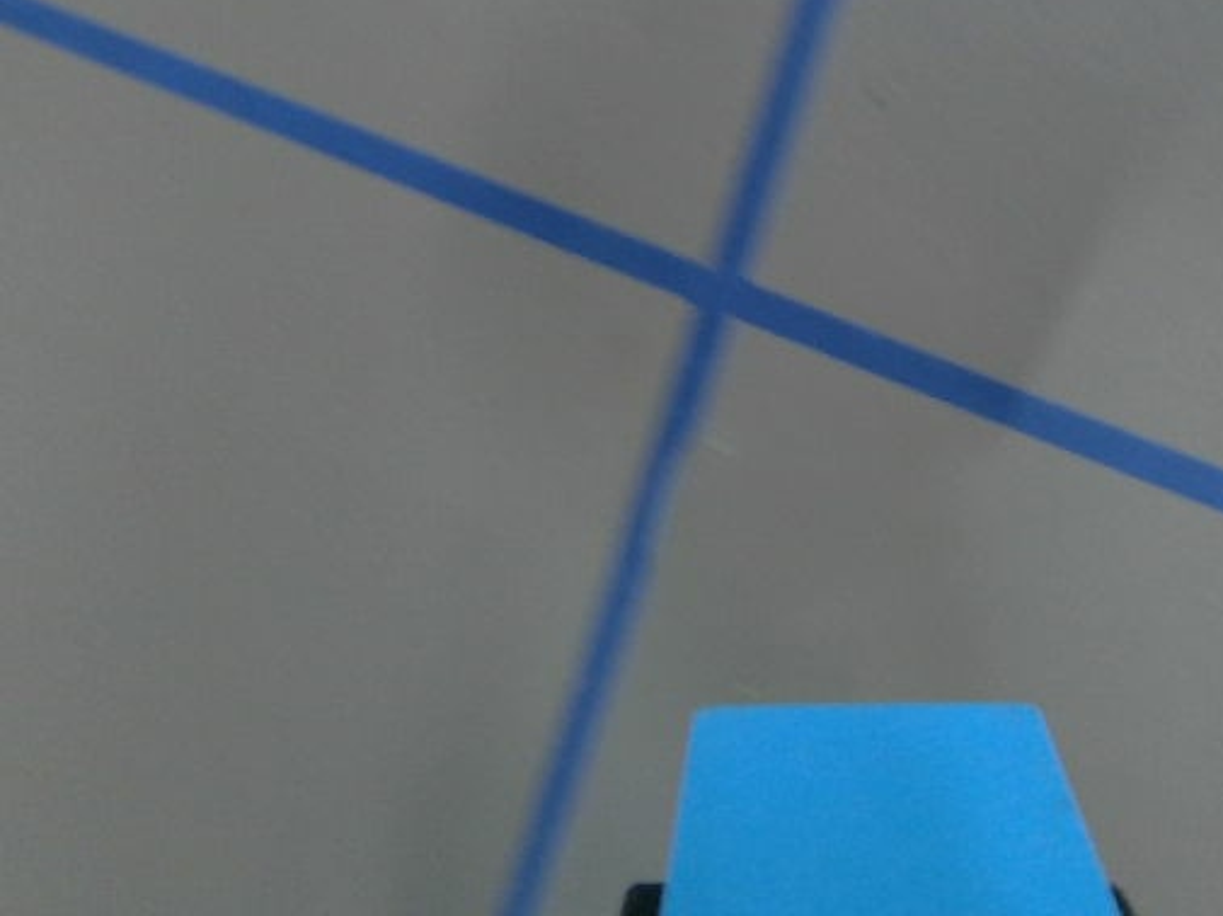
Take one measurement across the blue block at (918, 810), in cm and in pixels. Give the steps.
True span ≈ 4.7 cm
Edges: (679, 810), (1076, 810)
Span in the image = 1076 − 679 = 397 px
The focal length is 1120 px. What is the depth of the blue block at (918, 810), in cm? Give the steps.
Distance = focal length × true span ÷ span in the image = 1120 × 4.7 ÷ 397 = 13.3 cm
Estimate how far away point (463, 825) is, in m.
0.319
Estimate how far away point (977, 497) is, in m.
0.283
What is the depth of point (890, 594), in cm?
29.0
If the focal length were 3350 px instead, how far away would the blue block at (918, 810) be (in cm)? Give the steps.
Distance = focal length × true span ÷ span in the image = 3350 × 4.7 ÷ 397 = 39.7 cm
